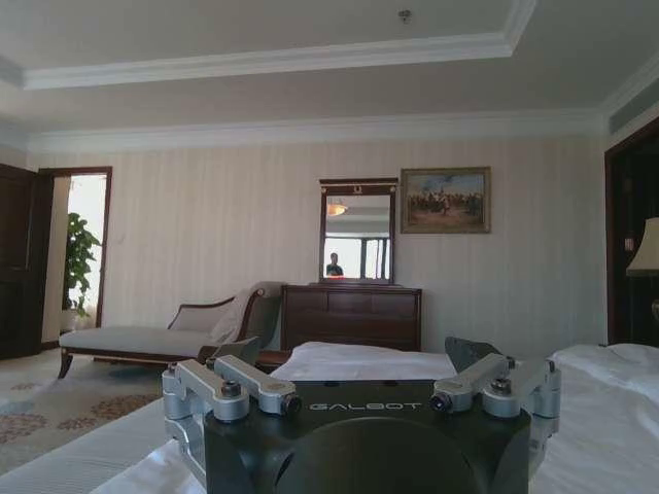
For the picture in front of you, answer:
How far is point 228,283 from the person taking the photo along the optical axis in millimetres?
3992

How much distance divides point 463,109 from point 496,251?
4.271 ft

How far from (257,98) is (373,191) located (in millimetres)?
1307

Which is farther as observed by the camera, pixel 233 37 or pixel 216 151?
pixel 216 151

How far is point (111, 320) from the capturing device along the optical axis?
4172 millimetres

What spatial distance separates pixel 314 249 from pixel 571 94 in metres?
2.533

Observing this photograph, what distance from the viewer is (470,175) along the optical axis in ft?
12.005

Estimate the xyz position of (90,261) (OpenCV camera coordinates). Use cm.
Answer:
(-270.8, 11.7, 454.6)

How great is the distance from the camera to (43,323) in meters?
4.500

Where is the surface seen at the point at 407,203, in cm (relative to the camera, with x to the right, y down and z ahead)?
(71.0, -44.6, 373.8)

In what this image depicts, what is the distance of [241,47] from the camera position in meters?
2.919

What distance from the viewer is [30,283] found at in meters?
4.280

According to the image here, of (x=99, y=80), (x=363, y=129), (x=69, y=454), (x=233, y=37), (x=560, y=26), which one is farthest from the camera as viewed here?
(x=363, y=129)

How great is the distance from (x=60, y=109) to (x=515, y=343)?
15.311 feet

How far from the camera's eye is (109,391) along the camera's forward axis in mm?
3117

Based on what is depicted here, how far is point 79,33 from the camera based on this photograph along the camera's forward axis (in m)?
2.793

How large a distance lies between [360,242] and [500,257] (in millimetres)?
1247

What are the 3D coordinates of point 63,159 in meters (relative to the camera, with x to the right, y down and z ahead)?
(-2.942, -1.022, 4.437)

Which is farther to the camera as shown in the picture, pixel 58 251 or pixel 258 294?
pixel 58 251

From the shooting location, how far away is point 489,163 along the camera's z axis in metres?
3.643

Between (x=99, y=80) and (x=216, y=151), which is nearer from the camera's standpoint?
(x=99, y=80)

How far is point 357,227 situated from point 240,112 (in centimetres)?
153.3

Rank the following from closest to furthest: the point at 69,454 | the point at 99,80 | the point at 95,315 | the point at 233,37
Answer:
the point at 69,454 → the point at 233,37 → the point at 99,80 → the point at 95,315
